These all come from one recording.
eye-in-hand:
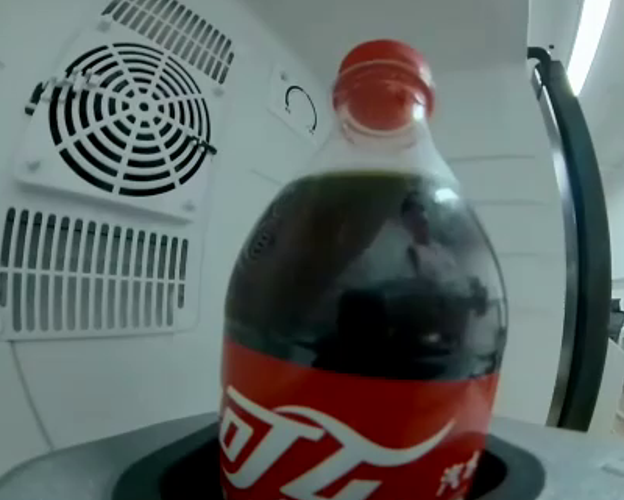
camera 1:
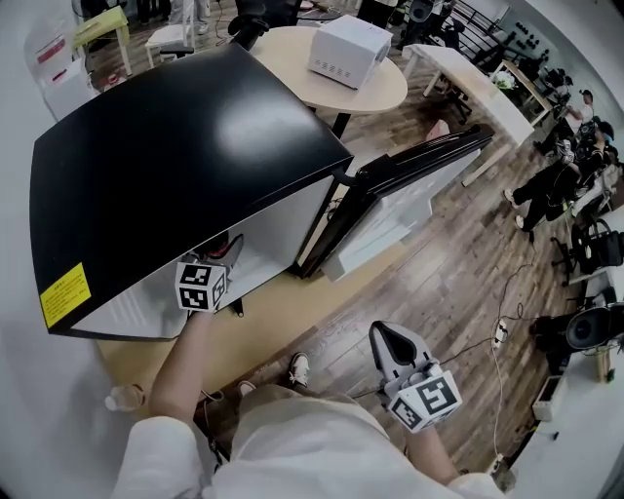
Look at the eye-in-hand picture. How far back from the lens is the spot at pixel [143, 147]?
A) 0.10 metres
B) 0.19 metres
A) 0.10 metres
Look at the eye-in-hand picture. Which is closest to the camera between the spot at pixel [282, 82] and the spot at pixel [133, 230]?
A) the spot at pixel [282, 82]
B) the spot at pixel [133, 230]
B) the spot at pixel [133, 230]
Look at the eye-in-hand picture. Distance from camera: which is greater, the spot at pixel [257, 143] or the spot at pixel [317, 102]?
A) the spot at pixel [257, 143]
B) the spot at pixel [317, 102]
B) the spot at pixel [317, 102]
